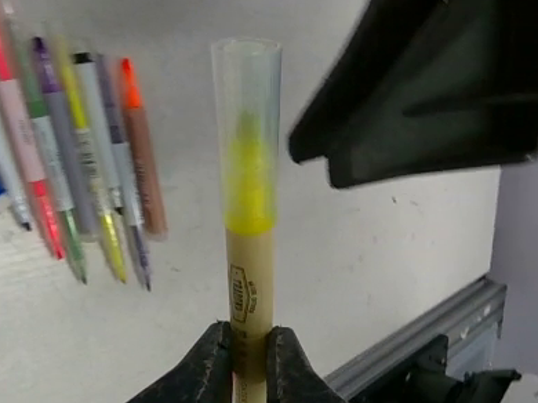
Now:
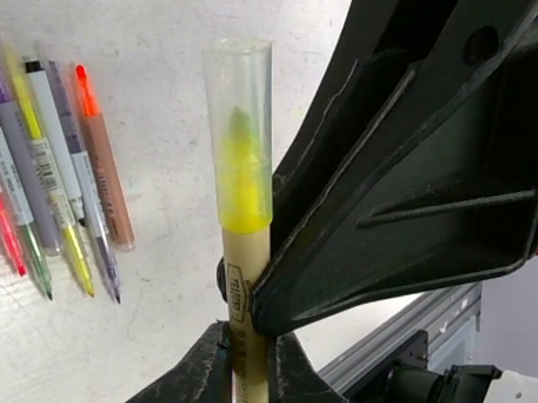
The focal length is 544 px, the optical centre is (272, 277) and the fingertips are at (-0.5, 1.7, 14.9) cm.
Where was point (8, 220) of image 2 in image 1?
[50, 205]
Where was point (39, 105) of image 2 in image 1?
[85, 96]
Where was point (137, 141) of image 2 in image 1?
[176, 134]
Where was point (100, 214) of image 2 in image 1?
[136, 204]
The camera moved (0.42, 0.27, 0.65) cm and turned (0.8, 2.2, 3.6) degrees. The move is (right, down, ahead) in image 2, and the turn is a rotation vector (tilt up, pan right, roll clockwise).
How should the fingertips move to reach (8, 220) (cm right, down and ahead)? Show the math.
In image 1: (50, 205)
Lens distortion: small
Without the rotation = (50, 205) rotated by (-0.8, -2.2, -3.6) degrees = (22, 227)
Parallax in x = 22 - 8 = 14 px
Pixels from centre = 22 - 272 = -250 px
Depth = (focal length · move right - pixels from centre · move ahead) / parallax = (544 · 0.42 - (-250) · 0.65) / 14 = (228.48 - (-162.5)) / 14 = 390.98 / 14 = 27.9 cm
Right of the camera = (x - centre x) · depth / focal length = (8 - 272) · 27.9 / 544 = -13.5 cm
Down from the camera = (y - centre y) · depth / focal length = (220 - 277) · 27.9 / 544 = -2.9 cm
From the fingertips = (right, down, depth) - fingertips = (-13.5, -2.9, 27.9) - (-0.5, 1.7, 14.9) = (-13.0, -4.6, 13.0) cm
Would the fingertips close on that exact spot? no
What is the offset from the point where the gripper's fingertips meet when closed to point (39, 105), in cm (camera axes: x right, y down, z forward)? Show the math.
In image 1: (85, 96)
Lens distortion: small, but the parallax is too slight for a reliable depth
Depth by eye ≈ 27.1 cm
Right of the camera = (x - centre x) · depth / focal length = (39 - 272) · 27.1 / 544 = -11.6 cm
Down from the camera = (y - centre y) · depth / focal length = (105 - 277) · 27.1 / 544 = -8.6 cm
From the fingertips = (right, down, depth) - fingertips = (-11.6, -8.6, 27.1) - (-0.5, 1.7, 14.9) = (-11.1, -10.3, 12.2) cm
Would the fingertips close on that exact spot? no
